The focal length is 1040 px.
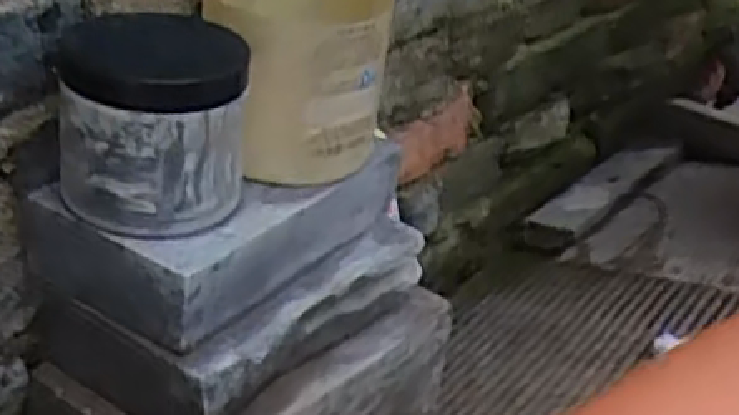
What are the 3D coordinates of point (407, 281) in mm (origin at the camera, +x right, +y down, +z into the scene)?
(23, 45, 630)

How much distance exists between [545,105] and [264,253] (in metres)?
0.56

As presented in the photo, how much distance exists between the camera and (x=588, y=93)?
1.10m

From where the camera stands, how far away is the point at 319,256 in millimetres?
591

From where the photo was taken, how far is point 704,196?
1087 millimetres

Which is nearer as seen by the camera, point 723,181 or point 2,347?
point 2,347

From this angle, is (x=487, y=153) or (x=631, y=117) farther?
(x=631, y=117)

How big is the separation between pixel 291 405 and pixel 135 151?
167 millimetres

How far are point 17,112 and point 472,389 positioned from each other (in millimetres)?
418

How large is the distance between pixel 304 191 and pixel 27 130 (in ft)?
0.48

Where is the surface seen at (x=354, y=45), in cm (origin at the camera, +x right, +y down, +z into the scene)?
(-0.8, -8.3, 52.9)

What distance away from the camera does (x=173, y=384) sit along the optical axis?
0.50m

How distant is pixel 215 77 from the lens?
18.46 inches

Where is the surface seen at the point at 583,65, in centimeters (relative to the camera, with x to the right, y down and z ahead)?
(21.9, -14.5, 106.7)

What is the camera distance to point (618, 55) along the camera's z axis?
3.664ft

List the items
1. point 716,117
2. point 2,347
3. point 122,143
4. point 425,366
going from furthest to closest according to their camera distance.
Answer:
1. point 716,117
2. point 425,366
3. point 2,347
4. point 122,143

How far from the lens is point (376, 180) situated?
610 mm

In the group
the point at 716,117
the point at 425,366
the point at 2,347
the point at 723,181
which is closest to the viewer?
the point at 2,347

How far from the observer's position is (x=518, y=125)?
99.3 cm

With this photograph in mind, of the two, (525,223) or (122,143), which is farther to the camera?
(525,223)

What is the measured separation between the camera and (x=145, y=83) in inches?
17.97

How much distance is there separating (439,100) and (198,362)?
409 mm

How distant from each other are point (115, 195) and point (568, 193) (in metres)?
0.68
